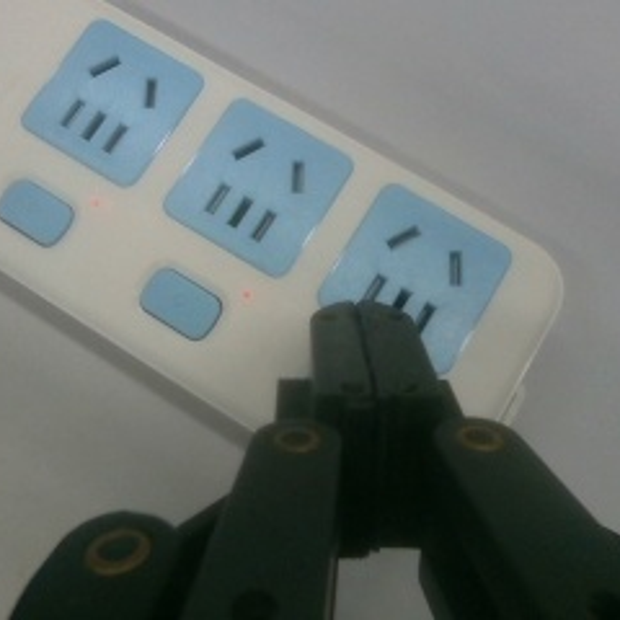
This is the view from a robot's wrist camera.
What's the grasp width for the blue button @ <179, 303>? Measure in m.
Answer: 0.012
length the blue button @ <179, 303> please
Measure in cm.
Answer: 1.8
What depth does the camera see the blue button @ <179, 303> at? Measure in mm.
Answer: 127
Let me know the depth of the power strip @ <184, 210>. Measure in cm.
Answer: 13.1
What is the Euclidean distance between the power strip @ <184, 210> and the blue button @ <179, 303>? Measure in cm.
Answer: 2.2
